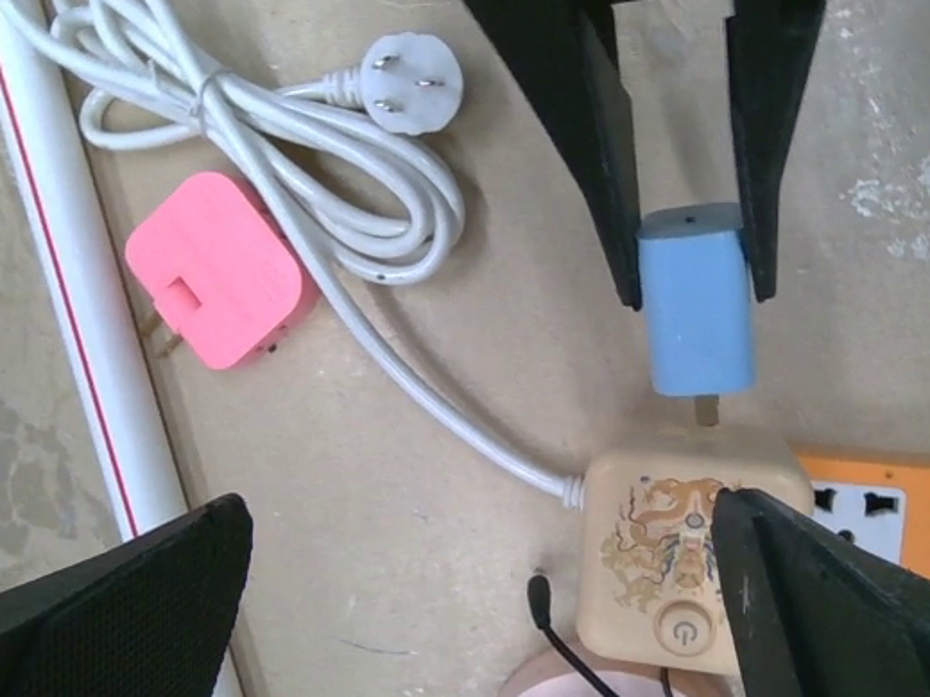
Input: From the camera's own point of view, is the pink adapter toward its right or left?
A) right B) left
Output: B
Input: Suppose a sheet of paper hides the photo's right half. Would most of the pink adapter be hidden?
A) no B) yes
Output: A
